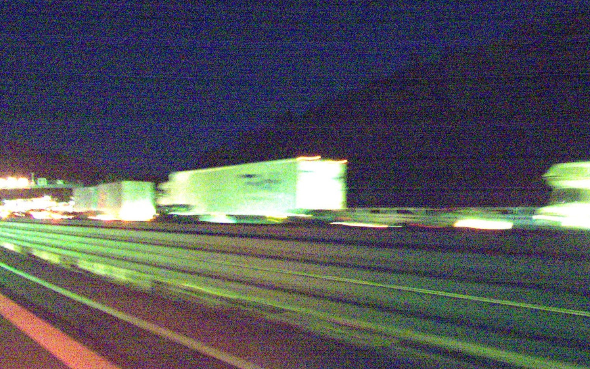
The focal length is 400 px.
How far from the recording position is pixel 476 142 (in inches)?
2549

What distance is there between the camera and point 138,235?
245 inches

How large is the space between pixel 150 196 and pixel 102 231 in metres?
32.8

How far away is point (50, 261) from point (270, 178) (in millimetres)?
12460

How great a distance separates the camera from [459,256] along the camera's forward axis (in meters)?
2.68

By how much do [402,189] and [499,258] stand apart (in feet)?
245

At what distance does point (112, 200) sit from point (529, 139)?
203ft

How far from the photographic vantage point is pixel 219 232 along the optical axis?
16.5ft

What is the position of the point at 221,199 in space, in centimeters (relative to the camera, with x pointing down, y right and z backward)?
(93, -460, -2534)

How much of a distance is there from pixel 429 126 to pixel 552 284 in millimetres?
75599

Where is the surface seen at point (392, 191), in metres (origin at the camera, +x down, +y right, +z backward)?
(1.07, 16.22, -64.74)

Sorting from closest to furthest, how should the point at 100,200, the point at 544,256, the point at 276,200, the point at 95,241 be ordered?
the point at 544,256
the point at 95,241
the point at 276,200
the point at 100,200

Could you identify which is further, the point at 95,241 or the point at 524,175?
the point at 524,175

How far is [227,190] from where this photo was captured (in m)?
24.9

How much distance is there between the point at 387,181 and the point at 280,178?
5733 cm

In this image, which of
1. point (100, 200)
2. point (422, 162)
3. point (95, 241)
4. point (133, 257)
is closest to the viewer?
point (95, 241)

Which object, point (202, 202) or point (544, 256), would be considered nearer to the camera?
point (544, 256)

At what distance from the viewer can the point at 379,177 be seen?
66384mm

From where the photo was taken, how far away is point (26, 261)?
11044 millimetres

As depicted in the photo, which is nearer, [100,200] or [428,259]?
[428,259]

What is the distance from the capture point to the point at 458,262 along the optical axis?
8.78ft

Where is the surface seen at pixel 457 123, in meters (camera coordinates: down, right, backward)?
(-11.97, 32.86, -78.30)

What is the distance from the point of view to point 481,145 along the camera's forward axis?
2526 inches
